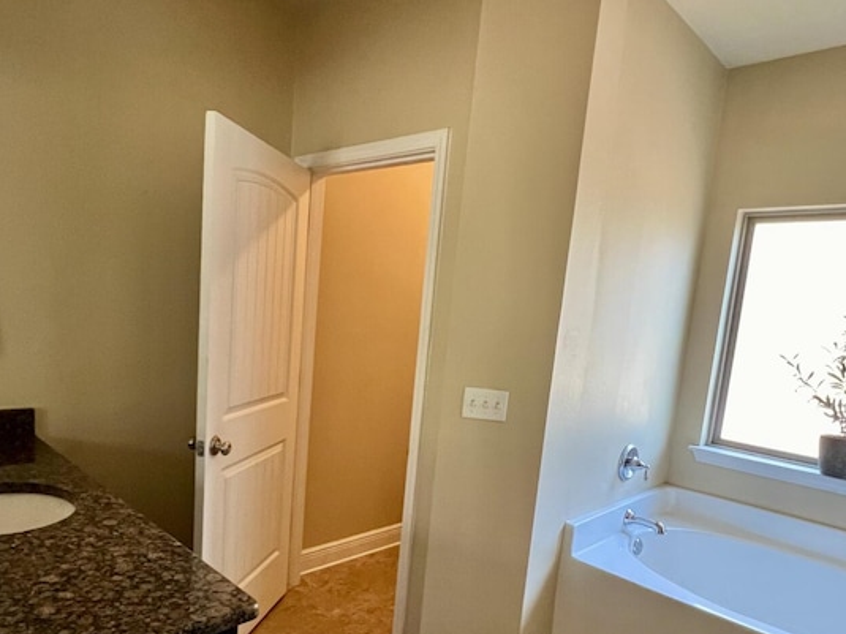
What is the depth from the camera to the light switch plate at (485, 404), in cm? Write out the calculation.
Edges: (462, 402), (508, 407)
Actual size across the view ~ 16.0 cm
Size in the image = sqrt((508 - 462)**2 + (407 - 402)**2) = 46 px
Focal length ~ 580 px
Depth = focal length * actual size / size in the image = 580 * 16.0 / 46 = 201.7 cm
